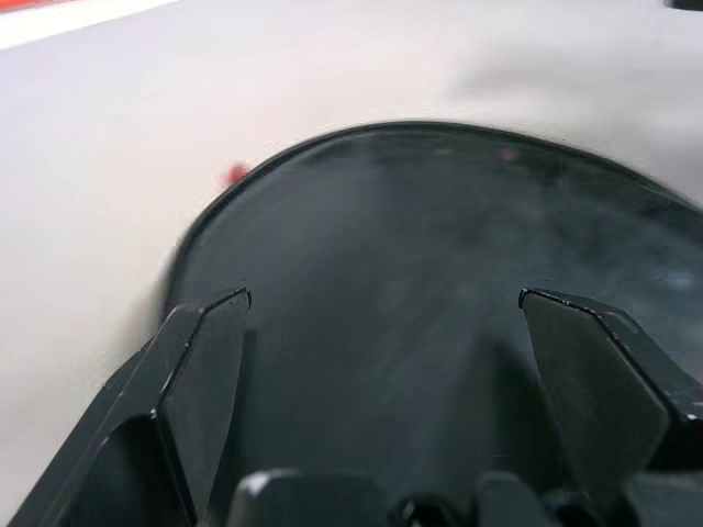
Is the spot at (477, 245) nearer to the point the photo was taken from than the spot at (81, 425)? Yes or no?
No.
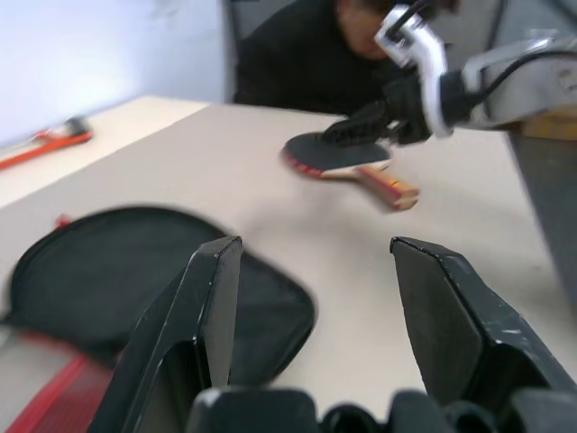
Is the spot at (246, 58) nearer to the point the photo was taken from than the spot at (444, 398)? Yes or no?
No.
